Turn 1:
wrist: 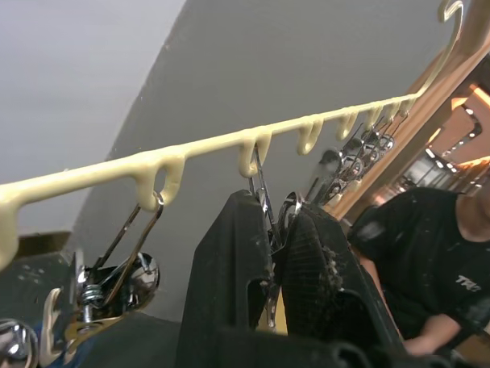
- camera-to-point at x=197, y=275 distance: 7 centimetres
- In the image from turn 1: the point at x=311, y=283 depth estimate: 7 centimetres
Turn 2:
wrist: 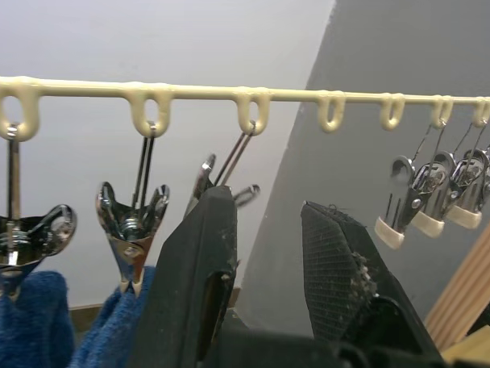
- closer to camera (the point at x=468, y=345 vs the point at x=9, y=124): the point at x=9, y=124
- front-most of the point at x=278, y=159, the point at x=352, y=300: the point at x=352, y=300
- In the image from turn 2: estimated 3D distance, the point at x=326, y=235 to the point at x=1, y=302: 15 centimetres
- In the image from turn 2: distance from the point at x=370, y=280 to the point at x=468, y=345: 42 centimetres
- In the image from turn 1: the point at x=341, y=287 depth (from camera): 6 centimetres
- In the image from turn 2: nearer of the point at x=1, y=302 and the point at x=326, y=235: the point at x=326, y=235
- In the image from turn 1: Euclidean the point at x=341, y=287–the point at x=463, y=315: 104 centimetres
